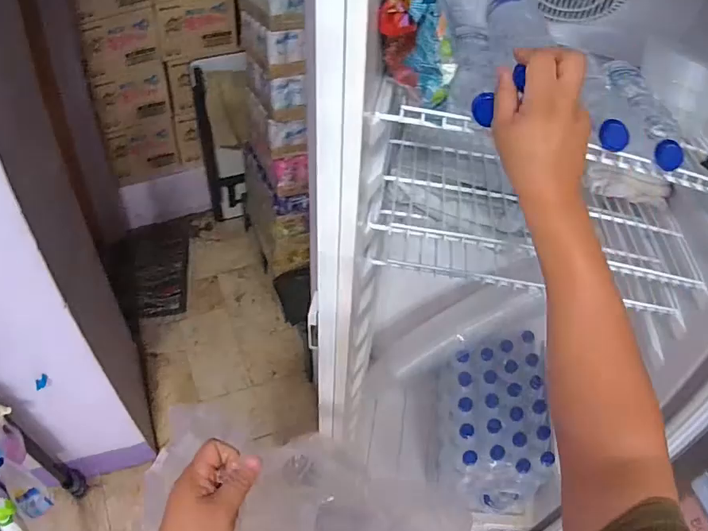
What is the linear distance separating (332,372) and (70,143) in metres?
1.544

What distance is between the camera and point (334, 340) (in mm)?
597

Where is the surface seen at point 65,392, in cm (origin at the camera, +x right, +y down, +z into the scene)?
(-71.5, 30.5, 103.3)

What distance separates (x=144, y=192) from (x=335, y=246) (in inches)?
79.64

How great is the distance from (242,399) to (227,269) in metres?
0.677

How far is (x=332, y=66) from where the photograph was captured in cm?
36.6

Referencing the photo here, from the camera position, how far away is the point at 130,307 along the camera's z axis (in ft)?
5.835

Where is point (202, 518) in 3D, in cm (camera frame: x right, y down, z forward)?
(-11.5, 19.4, 32.7)

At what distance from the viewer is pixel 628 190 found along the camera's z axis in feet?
2.137

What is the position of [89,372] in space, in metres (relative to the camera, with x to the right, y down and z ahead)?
(-0.625, 0.246, 1.019)

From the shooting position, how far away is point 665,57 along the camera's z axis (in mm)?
517

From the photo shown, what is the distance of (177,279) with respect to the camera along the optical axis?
2.056m

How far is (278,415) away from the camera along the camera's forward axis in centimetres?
154.7

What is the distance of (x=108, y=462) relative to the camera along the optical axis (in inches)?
51.26

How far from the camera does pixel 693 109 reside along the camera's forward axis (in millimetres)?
520

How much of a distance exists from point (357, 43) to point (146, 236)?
222.0cm

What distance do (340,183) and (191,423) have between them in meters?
0.318
